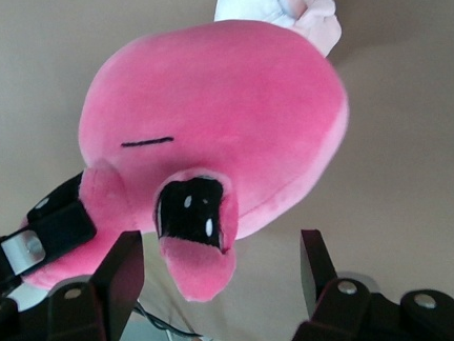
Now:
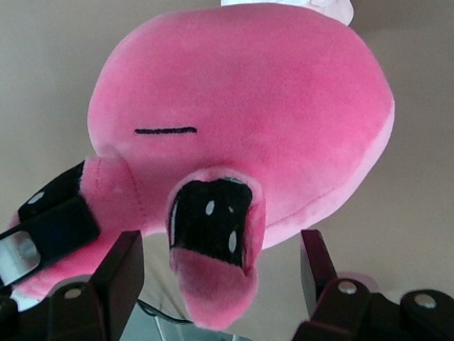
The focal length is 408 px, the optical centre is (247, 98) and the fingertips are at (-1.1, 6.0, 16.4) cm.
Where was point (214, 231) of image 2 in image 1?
[193, 220]
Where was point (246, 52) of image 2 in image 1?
[210, 67]
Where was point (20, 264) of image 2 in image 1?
[28, 257]
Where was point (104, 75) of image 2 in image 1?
[89, 98]
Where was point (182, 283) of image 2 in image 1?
[170, 265]
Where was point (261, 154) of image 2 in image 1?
[229, 153]
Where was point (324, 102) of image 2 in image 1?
[280, 103]
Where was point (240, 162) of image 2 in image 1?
[212, 162]
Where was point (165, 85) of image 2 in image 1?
[143, 103]
